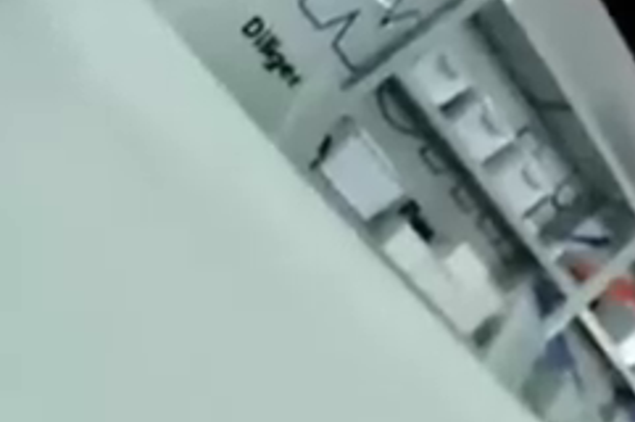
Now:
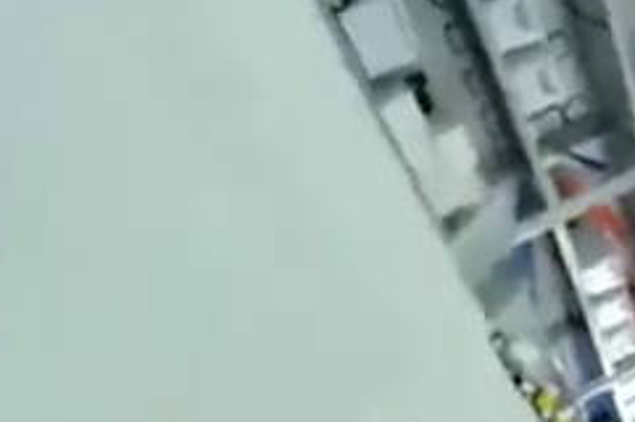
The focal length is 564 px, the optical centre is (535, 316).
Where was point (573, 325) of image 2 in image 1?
[622, 399]
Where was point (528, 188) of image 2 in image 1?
[543, 283]
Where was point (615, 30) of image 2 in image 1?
[578, 110]
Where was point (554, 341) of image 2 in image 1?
[609, 420]
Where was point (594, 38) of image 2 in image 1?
[561, 123]
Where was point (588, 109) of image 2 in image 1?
[577, 192]
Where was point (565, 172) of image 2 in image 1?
[573, 258]
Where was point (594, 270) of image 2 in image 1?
[628, 342]
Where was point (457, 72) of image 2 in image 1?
[443, 191]
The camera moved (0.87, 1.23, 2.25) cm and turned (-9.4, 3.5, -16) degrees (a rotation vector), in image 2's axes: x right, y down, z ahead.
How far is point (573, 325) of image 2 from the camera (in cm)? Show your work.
Match in image 1: (622, 399)
Lens distortion: small
Without the rotation = (622, 399) rotated by (9.4, -3.5, 16) degrees = (574, 322)
Shift in y = 322 - 325 = -3 px, too small to triangulate
Depth by eye ≈ 434.0 cm
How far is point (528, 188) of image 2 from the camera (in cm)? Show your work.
Match in image 1: (543, 283)
Lens distortion: small
Without the rotation = (543, 283) rotated by (9.4, -3.5, 16) degrees = (531, 188)
Shift in x = 531 - 528 = 3 px, too small to triangulate
Depth by eye ≈ 335.2 cm
